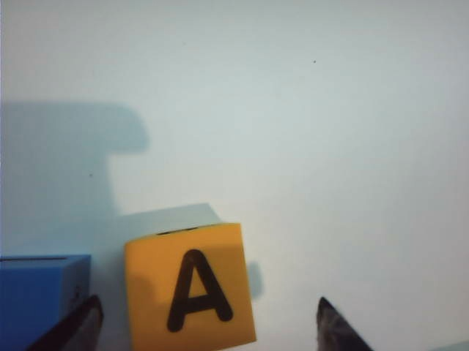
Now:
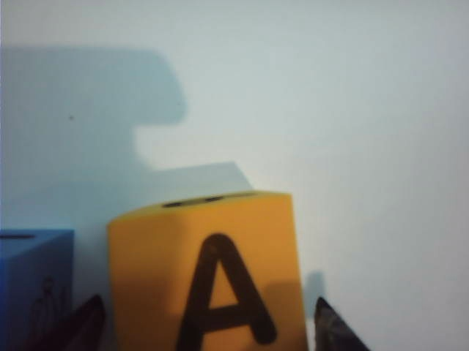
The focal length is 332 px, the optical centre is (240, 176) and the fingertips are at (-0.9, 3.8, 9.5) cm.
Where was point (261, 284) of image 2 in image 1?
[222, 281]
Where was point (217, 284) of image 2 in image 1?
[193, 281]
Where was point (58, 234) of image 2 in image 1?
[82, 257]
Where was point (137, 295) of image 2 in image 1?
[142, 289]
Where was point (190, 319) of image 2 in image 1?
[176, 305]
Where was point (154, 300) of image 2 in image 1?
[153, 293]
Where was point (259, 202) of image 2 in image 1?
[220, 229]
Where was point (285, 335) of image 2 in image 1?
[238, 315]
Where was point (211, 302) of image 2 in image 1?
[189, 293]
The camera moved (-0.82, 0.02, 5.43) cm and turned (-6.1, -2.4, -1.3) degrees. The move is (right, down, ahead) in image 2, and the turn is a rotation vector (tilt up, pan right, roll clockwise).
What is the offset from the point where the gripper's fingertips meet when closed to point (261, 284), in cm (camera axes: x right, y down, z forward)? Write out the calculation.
Same point in image 1: (222, 281)
Lens distortion: small
With the camera's turn undone = (222, 281) rotated by (6.1, 2.4, 1.3) degrees = (234, 243)
Disparity in y = 243 - 284 = -41 px
Pixels from centre = 243 - 176 = 67 px
Depth = (focal length * move down - pixels from centre * move ahead) / disparity = (332 * 0.02 - 67 * 5.43) / (-41) = (6.64 - 363.81) / (-41) = -357.17 / (-41) = 8.7 cm
Right of the camera = (x - centre x) * depth / focal length = (261 - 240) * 8.7 / 332 = 0.6 cm
Down from the camera = (y - centre y) * depth / focal length = (284 - 176) * 8.7 / 332 = 2.8 cm
From the fingertips = (right, down, depth) - fingertips = (0.6, 2.8, 8.7) - (-0.9, 3.8, 9.5) = (1.5, -1.0, -0.8) cm
Would the fingertips close on that exact spot? maybe
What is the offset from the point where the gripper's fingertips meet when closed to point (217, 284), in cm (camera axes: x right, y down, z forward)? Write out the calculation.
Same point in image 1: (193, 281)
Lens distortion: small
With the camera's turn undone = (193, 281) rotated by (6.1, 2.4, 1.3) degrees = (206, 242)
Disparity in y = 242 - 284 = -42 px
Pixels from centre = 242 - 176 = 66 px
Depth = (focal length * move down - pixels from centre * move ahead) / disparity = (332 * 0.02 - 66 * 5.43) / (-42) = (6.64 - 358.38) / (-42) = -351.74 / (-42) = 8.4 cm
Right of the camera = (x - centre x) * depth / focal length = (217 - 240) * 8.4 / 332 = -0.6 cm
Down from the camera = (y - centre y) * depth / focal length = (284 - 176) * 8.4 / 332 = 2.7 cm
From the fingertips = (right, down, depth) - fingertips = (-0.6, 2.7, 8.4) - (-0.9, 3.8, 9.5) = (0.3, -1.1, -1.1) cm
Would the fingertips close on that exact spot? maybe
